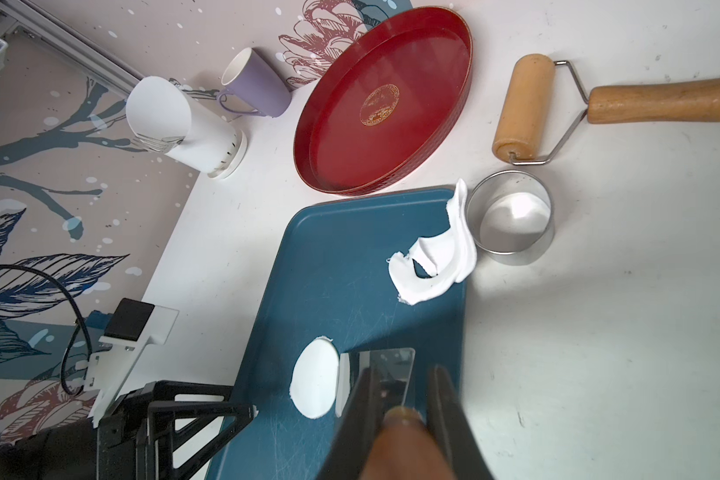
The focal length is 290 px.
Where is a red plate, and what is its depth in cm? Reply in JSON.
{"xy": [386, 101], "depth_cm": 43.4}
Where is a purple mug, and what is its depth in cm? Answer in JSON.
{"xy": [252, 81], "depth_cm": 53.6}
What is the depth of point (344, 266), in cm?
34.1
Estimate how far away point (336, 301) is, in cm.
32.5
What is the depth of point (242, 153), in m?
0.608
